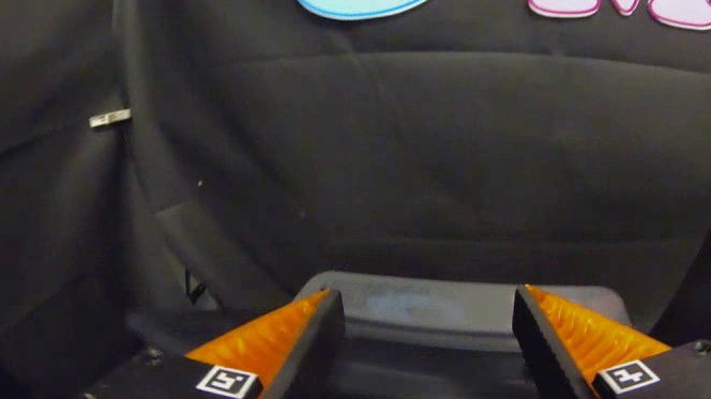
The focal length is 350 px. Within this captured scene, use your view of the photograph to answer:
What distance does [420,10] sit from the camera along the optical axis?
1.517 feet

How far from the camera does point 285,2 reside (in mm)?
529

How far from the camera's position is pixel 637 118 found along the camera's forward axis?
0.416 m

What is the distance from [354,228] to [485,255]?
0.890 feet

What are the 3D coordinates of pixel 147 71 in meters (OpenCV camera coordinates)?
(-0.562, -0.343, 0.733)

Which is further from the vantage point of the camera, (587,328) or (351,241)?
(351,241)

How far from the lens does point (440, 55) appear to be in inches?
19.31

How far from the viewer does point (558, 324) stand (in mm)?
106

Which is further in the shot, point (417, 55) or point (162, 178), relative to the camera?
point (162, 178)

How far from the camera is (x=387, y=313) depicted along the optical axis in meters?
0.359

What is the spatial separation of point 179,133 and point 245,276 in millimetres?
480

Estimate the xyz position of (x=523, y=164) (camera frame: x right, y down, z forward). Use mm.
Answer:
(277, -64, 533)

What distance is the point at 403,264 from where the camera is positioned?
28.94 inches

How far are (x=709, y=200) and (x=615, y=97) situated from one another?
33.8 centimetres

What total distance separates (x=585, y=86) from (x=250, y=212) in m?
0.758

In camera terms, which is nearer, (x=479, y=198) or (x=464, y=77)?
(x=464, y=77)

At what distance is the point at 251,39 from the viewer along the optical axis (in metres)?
0.589

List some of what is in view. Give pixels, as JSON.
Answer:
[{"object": "washing machine", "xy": [421, 358]}]
